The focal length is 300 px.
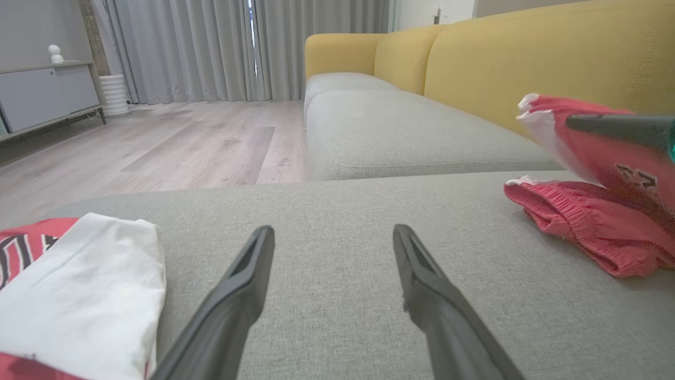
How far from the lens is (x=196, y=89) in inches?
137.18

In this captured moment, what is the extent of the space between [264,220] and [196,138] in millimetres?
1991

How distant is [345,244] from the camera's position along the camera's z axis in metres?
0.280

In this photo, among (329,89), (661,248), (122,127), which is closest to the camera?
(661,248)

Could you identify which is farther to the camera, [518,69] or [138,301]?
[518,69]

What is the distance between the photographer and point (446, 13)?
205.2cm

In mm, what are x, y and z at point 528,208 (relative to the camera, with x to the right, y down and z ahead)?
(197, 19, 307)

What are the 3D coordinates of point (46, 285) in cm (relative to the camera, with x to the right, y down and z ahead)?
(-17.6, 5.7, 16.7)

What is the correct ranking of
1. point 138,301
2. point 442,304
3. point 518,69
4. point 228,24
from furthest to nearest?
point 228,24 → point 518,69 → point 138,301 → point 442,304

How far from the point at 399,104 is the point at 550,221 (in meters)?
0.906

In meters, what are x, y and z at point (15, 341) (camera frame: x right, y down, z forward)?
(-0.160, 0.075, 0.132)

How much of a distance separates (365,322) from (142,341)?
0.449 ft

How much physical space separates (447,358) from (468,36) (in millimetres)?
1407

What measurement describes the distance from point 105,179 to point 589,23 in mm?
1878

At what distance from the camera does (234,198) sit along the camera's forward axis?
1.273 ft

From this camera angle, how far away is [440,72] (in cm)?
145.0

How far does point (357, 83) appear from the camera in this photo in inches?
71.99

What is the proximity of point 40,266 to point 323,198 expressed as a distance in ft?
0.884

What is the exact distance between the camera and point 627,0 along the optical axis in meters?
0.631

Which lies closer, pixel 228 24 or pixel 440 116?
pixel 440 116

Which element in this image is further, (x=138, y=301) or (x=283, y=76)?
(x=283, y=76)

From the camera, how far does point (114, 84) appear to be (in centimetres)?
265.3

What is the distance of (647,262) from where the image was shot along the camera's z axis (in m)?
0.231
